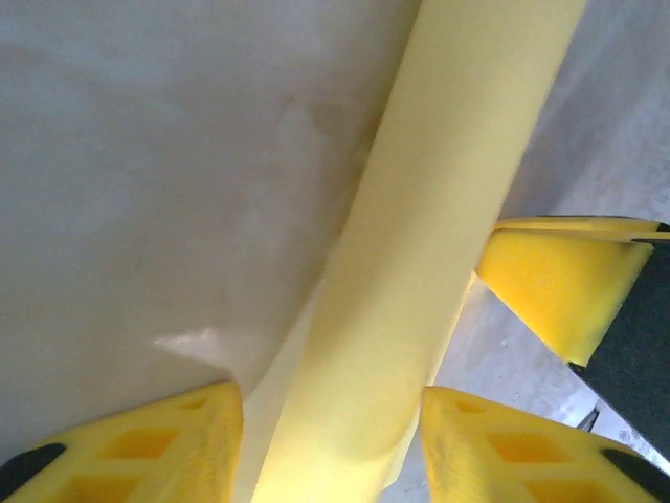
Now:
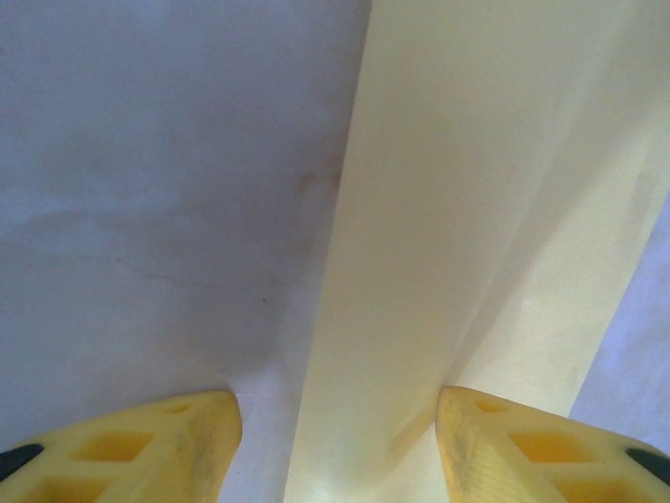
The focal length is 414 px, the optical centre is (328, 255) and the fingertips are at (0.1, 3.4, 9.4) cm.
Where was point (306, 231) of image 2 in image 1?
[278, 153]
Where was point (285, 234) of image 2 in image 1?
[260, 151]
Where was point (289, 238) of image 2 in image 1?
[263, 157]
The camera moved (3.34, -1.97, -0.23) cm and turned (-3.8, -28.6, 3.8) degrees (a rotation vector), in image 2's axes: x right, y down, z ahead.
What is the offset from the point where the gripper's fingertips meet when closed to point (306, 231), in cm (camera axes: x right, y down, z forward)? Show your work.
Same point in image 1: (278, 153)
Lens distortion: small
With the camera's turn undone = (278, 153) rotated by (3.8, 28.6, -3.8) degrees = (485, 112)
Disparity in x = 485 − 306 = 179 px
Pixels from centre = 485 − 328 = 157 px
Depth = (focal length × move right − pixels from centre × move ahead) / disparity = (414 × 3.34 − 157 × (-0.23)) / 179 = (1382.76 − (-36.11)) / 179 = 1418.87 / 179 = 7.9 cm
Right of the camera = (x − centre x) × depth / focal length = (306 − 328) × 7.9 / 414 = -0.4 cm
Down from the camera = (y − centre y) × depth / focal length = (231 − 255) × 7.9 / 414 = -0.5 cm
From the fingertips = (right, down, depth) − fingertips = (-0.4, -0.5, 7.9) − (0.1, 3.4, 9.4) = (-0.5, -3.9, -1.5) cm
If I closed now, would that point be between the fingertips? no
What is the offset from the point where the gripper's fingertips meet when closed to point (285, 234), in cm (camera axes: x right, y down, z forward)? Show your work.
Same point in image 1: (260, 151)
Lens distortion: small
With the camera's turn undone = (260, 151) rotated by (3.8, 28.6, -3.8) degrees = (465, 114)
Disparity in x = 465 − 285 = 180 px
Pixels from centre = 465 − 328 = 137 px
Depth = (focal length × move right − pixels from centre × move ahead) / disparity = (414 × 3.34 − 137 × (-0.23)) / 180 = (1382.76 − (-31.51)) / 180 = 1414.27 / 180 = 7.9 cm
Right of the camera = (x − centre x) × depth / focal length = (285 − 328) × 7.9 / 414 = -0.8 cm
Down from the camera = (y − centre y) × depth / focal length = (234 − 255) × 7.9 / 414 = -0.4 cm
From the fingertips = (right, down, depth) − fingertips = (-0.8, -0.4, 7.9) − (0.1, 3.4, 9.4) = (-0.9, -3.8, -1.5) cm
If I closed now, would that point be between the fingertips? no
